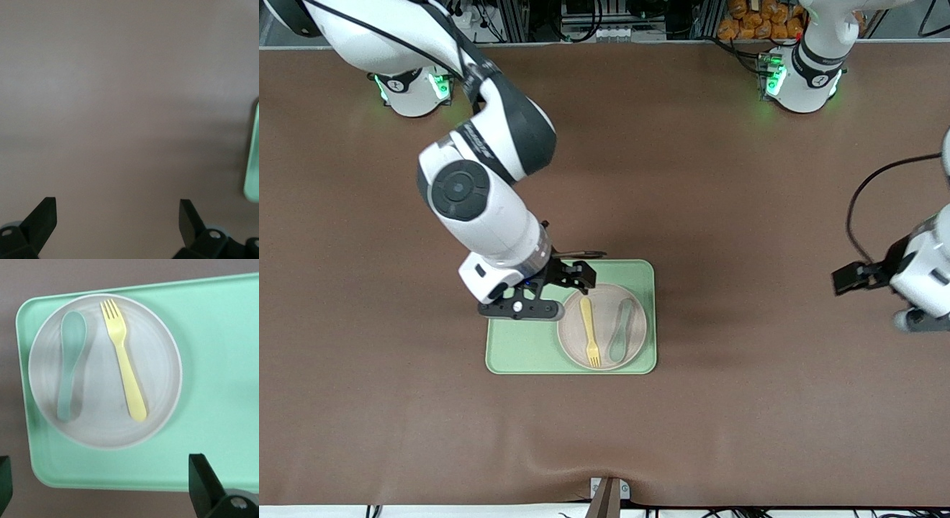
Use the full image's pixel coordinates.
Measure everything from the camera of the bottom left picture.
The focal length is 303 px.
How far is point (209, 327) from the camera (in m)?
0.38
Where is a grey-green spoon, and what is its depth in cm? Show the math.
Position in the image: (70, 364)
Opposite edges: (69, 420), (74, 310)
Span in the image = √((74 - 69)² + (420 - 310)²) = 110 px
True span ≈ 14.9 cm
Distance from the camera = focal length · true span / span in the image = 303 · 14.9 / 110 = 41.0 cm
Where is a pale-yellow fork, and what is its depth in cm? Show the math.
Position in the image: (125, 363)
Opposite edges: (108, 300), (141, 421)
Span in the image = √((141 - 108)² + (421 - 300)²) = 125 px
True span ≈ 16.2 cm
Distance from the camera = focal length · true span / span in the image = 303 · 16.2 / 125 = 39.3 cm
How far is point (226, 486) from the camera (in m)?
0.39
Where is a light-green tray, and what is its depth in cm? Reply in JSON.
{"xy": [243, 381], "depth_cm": 37.3}
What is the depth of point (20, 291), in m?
0.42
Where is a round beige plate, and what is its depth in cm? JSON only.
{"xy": [100, 396], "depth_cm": 40.9}
